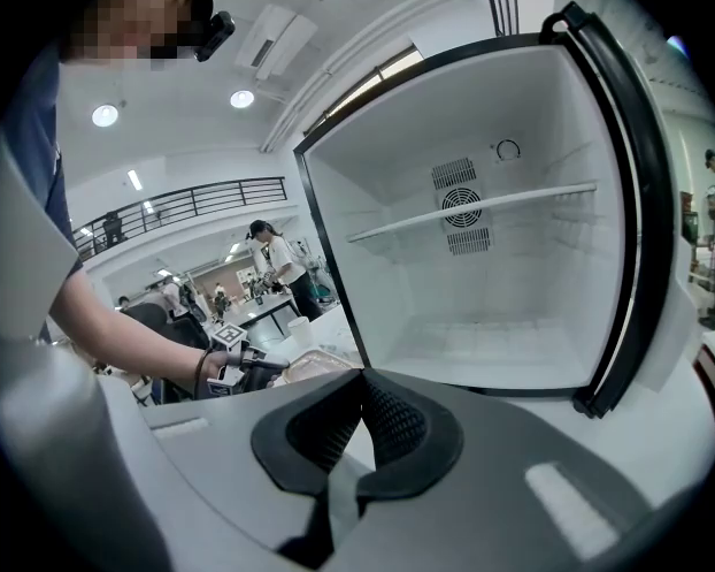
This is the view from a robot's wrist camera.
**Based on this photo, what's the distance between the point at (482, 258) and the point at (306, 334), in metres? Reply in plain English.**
Measured in 3D, the distance from the point at (482, 258) to the point at (306, 334) is 0.563 m.

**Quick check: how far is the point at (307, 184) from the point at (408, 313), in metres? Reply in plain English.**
The real-world distance between the point at (307, 184) and the point at (408, 313) is approximately 0.388 m.

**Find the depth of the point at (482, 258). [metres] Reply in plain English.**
The point at (482, 258) sits 0.323 m from the camera.

